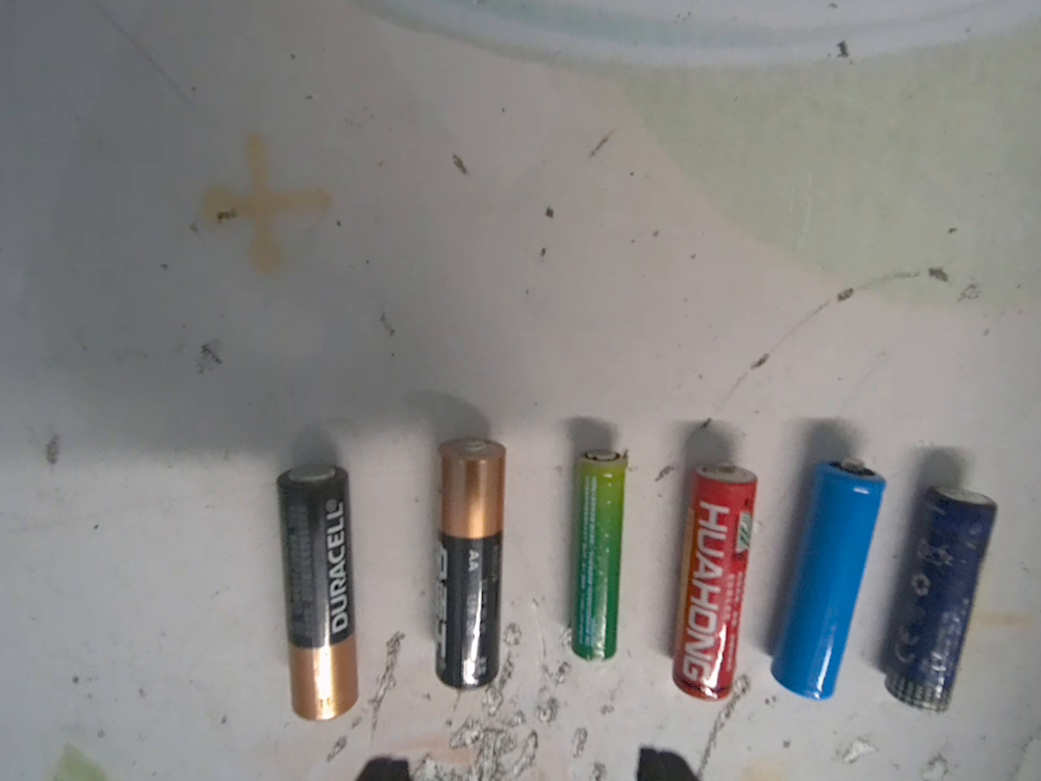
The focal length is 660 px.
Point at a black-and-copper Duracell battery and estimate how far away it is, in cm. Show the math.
Position in the image: (467, 458)
Opposite edges: (465, 688), (472, 438)
Size in pixels = √((472 − 465)² + (688 − 438)²) = 250 px
Physical size ≈ 4.9 cm
Depth = focal length × physical size ÷ size in pixels = 660 × 4.9 ÷ 250 = 12.9 cm
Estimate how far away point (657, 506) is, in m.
0.149
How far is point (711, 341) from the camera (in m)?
0.143
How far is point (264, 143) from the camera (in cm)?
12.6
